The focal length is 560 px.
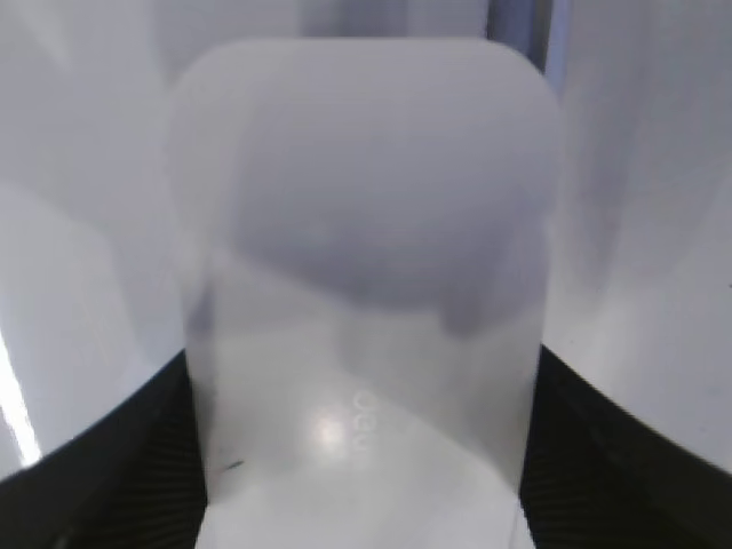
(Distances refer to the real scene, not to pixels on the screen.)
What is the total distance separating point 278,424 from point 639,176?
11.3 centimetres

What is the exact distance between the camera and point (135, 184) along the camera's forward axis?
13.5cm

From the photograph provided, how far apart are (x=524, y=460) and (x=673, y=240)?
0.293 feet

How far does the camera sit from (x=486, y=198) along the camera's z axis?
0.289 feet

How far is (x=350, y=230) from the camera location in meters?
0.09

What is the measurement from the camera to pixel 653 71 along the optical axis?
138 millimetres

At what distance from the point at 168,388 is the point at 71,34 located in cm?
8.0

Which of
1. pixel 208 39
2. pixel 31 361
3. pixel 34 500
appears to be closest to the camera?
pixel 34 500

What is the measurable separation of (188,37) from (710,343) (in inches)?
6.79

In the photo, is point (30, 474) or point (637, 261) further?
point (637, 261)

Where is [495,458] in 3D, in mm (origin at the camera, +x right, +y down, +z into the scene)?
(23, 37, 103)

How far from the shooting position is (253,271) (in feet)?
0.30

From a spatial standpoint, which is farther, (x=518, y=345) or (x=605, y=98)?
(x=605, y=98)

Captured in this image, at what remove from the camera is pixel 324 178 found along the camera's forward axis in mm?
86

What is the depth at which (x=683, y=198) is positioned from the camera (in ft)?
0.51

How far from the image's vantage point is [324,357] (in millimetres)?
95

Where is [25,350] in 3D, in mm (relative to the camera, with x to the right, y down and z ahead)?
(-92, 26, 152)

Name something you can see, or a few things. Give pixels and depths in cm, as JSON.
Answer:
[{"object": "eraser", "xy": [364, 310], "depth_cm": 9.3}]
